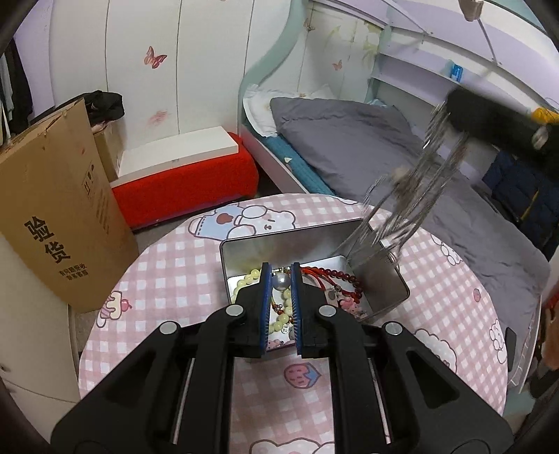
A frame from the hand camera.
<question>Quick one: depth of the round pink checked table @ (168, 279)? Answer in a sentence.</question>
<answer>The scene depth at the round pink checked table @ (168, 279) is 0.201 m.</answer>
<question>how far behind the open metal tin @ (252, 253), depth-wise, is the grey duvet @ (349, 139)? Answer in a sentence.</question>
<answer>The distance from the camera to the grey duvet @ (349, 139) exceeds that to the open metal tin @ (252, 253) by 0.783 m.</answer>
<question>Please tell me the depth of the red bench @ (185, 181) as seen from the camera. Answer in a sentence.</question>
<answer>The camera sees the red bench @ (185, 181) at a depth of 0.964 m.</answer>
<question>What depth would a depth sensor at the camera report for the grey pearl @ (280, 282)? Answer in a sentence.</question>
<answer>The estimated depth of the grey pearl @ (280, 282) from the camera is 0.204 m.</answer>
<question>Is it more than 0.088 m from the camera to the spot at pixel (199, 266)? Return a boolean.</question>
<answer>true</answer>
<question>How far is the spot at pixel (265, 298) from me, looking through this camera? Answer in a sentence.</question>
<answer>The spot at pixel (265, 298) appears at a camera distance of 0.090 m.</answer>
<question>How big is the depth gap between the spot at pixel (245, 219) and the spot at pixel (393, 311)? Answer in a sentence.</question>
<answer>The difference in camera distance, the spot at pixel (245, 219) minus the spot at pixel (393, 311), is 0.069 m.</answer>
